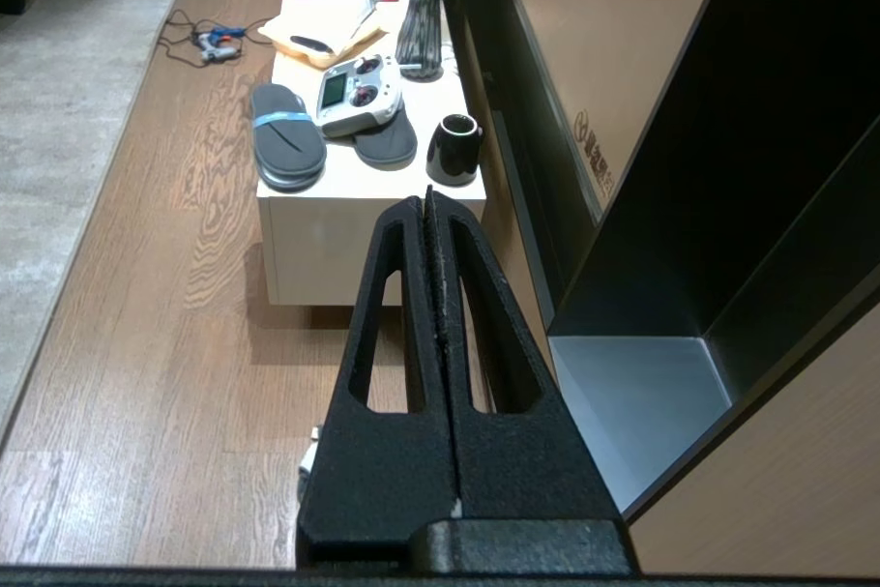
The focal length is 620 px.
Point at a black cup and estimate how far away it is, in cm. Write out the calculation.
Location: (455, 135)
Edges: (429, 145), (478, 154)
Size in pixels = sqrt((478 - 429)**2 + (154 - 145)**2) = 50 px
Actual size ~ 8.2 cm
Depth = focal length * actual size / size in pixels = 620 * 8.2 / 50 = 101.7 cm
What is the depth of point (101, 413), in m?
1.167
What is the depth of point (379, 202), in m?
1.037
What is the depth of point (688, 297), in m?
0.853
